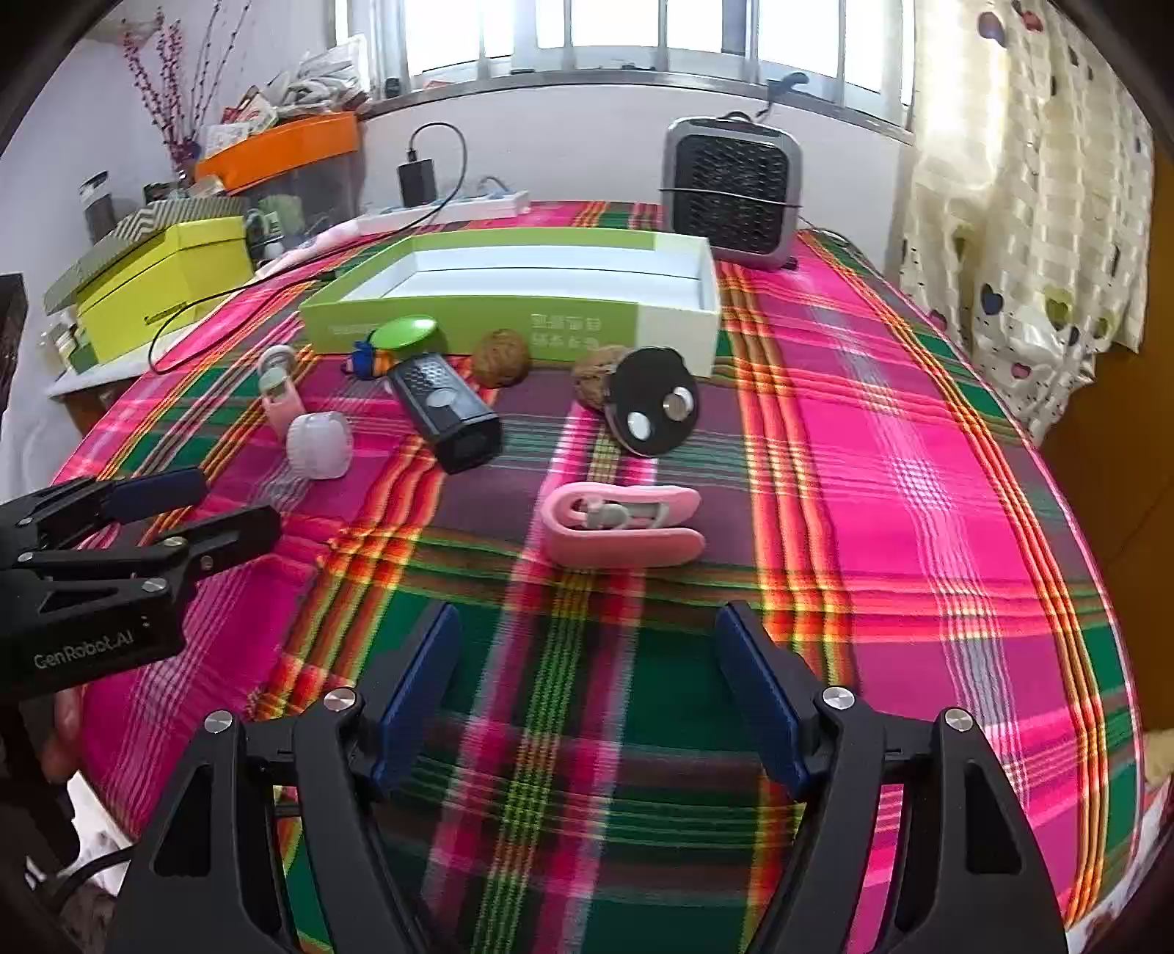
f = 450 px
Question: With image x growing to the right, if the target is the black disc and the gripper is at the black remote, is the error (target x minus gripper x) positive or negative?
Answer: Positive.

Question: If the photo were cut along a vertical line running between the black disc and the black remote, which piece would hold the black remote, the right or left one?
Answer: Left.

